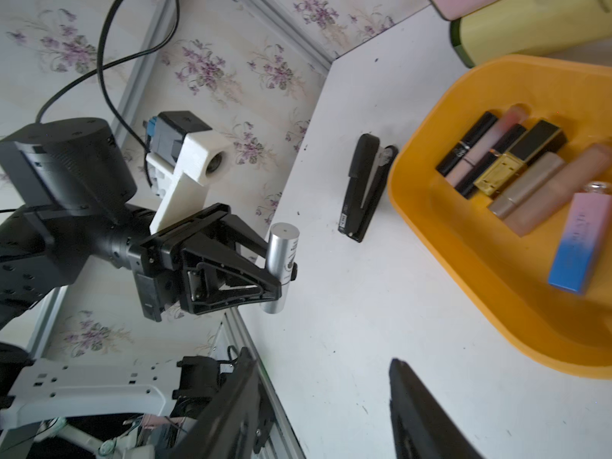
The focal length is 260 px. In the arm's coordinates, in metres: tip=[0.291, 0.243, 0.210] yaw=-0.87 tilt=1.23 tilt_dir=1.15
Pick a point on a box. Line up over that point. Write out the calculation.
Box: at (465, 254)
Where the gripper would land: (521, 389)
Gap right in the picture ≈ -0.005 m
Gap up in the picture ≈ 0.107 m
Picture right, in the arm's axes = (cos(yaw), sin(yaw)) = (cos(-0.87), sin(-0.87)) = (0.645, -0.764)
Picture up, in the arm's axes = (-sin(yaw), cos(yaw)) = (0.764, 0.645)
Move = gap right * picture right + gap up * picture up = -0.005 * (0.645, -0.764) + 0.107 * (0.764, 0.645) = (0.079, 0.073) m
Goal = tip + move = (0.291, 0.243) + (0.079, 0.073) = (0.370, 0.316) m
Length of the move = sqrt(0.079^2 + 0.073^2) = 0.108 m
Lined up before moving (within 0.02 m)? 0.108 >= 0.02, so no
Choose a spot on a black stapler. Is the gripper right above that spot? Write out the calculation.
Black stapler: at (366, 186)
Where the gripper would land: (521, 389)
Gap right in the picture ≈ -0.108 m
Gap up in the picture ≈ 0.249 m
Picture right, in the arm's axes = (cos(yaw), sin(yaw)) = (cos(-0.87), sin(-0.87)) = (0.645, -0.764)
Picture up, in the arm's axes = (-sin(yaw), cos(yaw)) = (0.764, 0.645)
Move = gap right * picture right + gap up * picture up = -0.108 * (0.645, -0.764) + 0.249 * (0.764, 0.645) = (0.121, 0.243) m
Goal = tip + move = (0.291, 0.243) + (0.121, 0.243) = (0.412, 0.486) m
Length of the move = sqrt(0.121^2 + 0.243^2) = 0.271 m
Lined up (within 0.02 m)? 0.271 >= 0.02, so no
